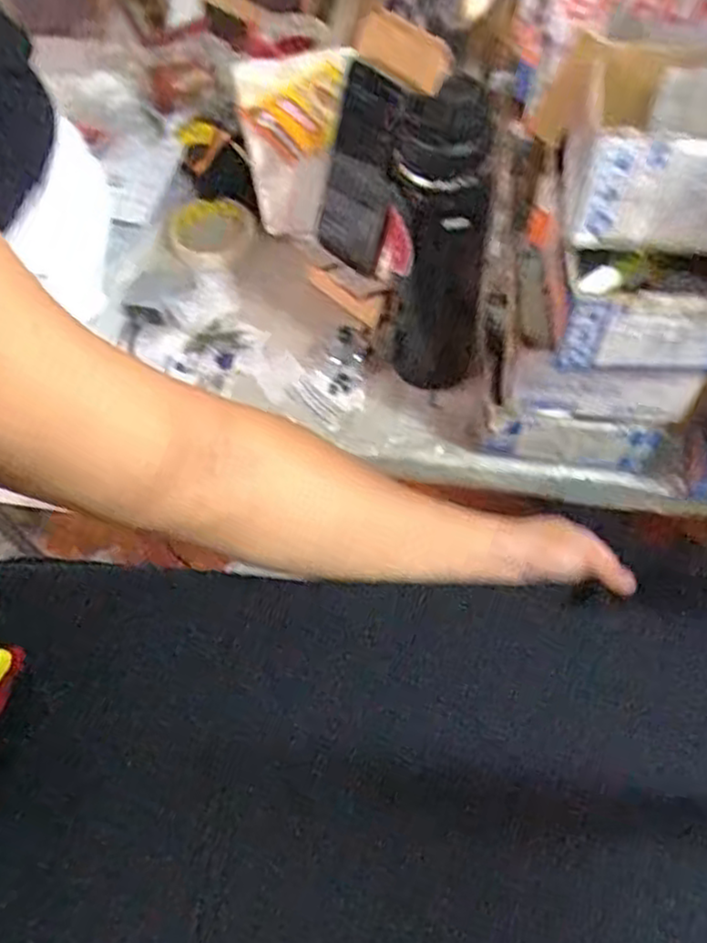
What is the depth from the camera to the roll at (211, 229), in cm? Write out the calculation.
Edge pixels: (165, 231), (258, 231)
Actual span across the line of sight ≈ 10.5 cm
Apparent span = 258 − 165 = 93 px
Focal length ≈ 720 px
Depth = focal length × actual span ÷ apparent span = 720 × 10.5 ÷ 93 = 81.3 cm
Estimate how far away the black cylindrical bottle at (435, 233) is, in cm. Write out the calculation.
Edge pixels: (450, 77), (441, 391)
Actual span across the line of sight ≈ 28.3 cm
Apparent span = √((450 − 441)² + (391 − 77)²) = 314 px
Depth = focal length × actual span ÷ apparent span = 720 × 28.3 ÷ 314 = 64.9 cm
